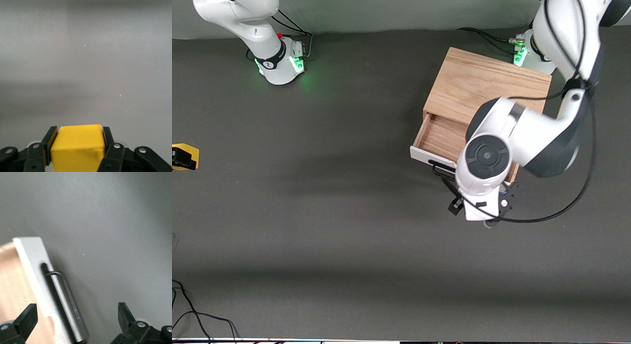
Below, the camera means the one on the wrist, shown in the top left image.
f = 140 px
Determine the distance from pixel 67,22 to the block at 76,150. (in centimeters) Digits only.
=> 46.2
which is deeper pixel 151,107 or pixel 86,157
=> pixel 151,107
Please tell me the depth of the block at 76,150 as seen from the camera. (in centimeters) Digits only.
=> 12.0
